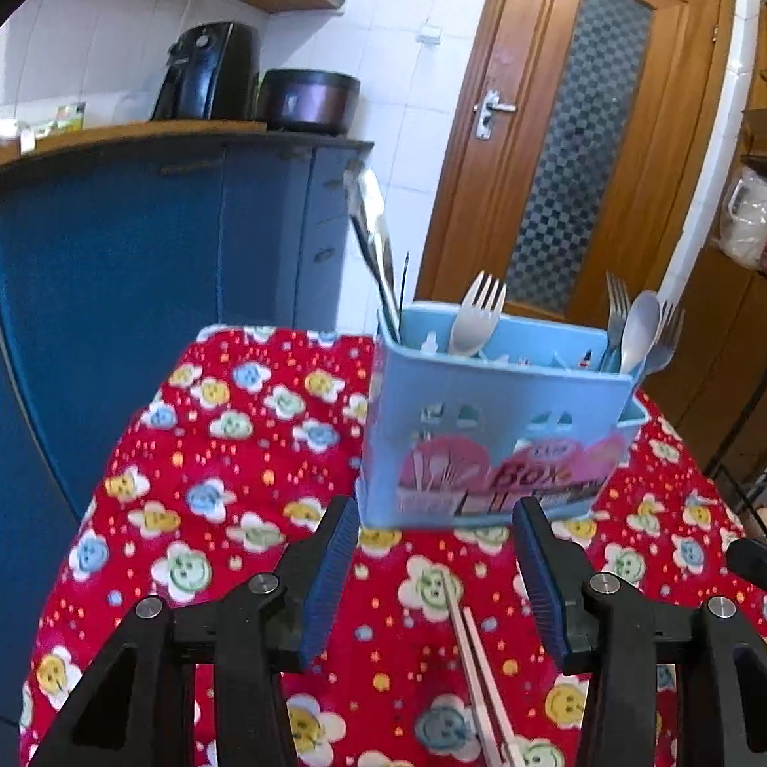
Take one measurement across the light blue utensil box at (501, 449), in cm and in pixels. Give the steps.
Physical span: about 14.0 cm
Endpoints: (491, 524), (521, 318)
Apparent span = sqrt((521 - 491)^2 + (524 - 318)^2) = 208 px
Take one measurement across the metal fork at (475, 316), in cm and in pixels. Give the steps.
Physical span: about 2.5 cm
Endpoints: (459, 309), (496, 326)
Apparent span = sqrt((496 - 459)^2 + (326 - 309)^2) = 41 px
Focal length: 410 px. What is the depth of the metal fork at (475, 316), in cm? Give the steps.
Depth = focal length * physical span / apparent span = 410 * 2.5 / 41 = 25.0 cm
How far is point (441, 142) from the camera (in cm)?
115.7
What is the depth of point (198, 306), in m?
0.642
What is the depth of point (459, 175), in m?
1.191
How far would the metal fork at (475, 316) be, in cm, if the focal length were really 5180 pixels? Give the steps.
Depth = focal length * physical span / apparent span = 5180 * 2.5 / 41 = 315.9 cm
